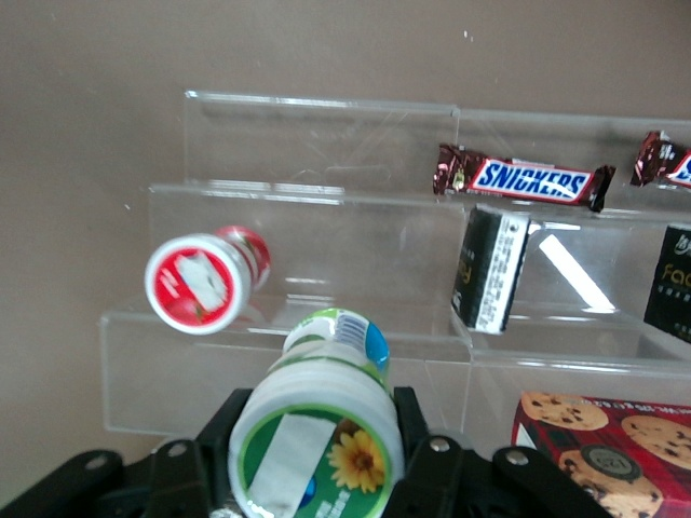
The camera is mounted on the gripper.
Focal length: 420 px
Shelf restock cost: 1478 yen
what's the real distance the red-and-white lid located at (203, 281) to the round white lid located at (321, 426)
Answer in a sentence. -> The distance separating the red-and-white lid located at (203, 281) and the round white lid located at (321, 426) is roughly 0.134 meters.
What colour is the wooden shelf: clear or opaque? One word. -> Clear (it's plastic)
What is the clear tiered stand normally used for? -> It is used to hold and display items such as snacks.
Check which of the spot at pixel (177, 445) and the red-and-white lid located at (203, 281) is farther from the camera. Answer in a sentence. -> Of the spot at pixel (177, 445) and the red-and-white lid located at (203, 281), the one sitting further away is the red-and-white lid located at (203, 281).
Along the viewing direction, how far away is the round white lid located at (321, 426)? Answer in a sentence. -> In camera coordinates, the round white lid located at (321, 426) has a depth of 0.118 meters.
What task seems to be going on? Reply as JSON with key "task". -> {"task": "picking or placing a green-and-white container at a snack shelf"}
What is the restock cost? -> 1478 yen
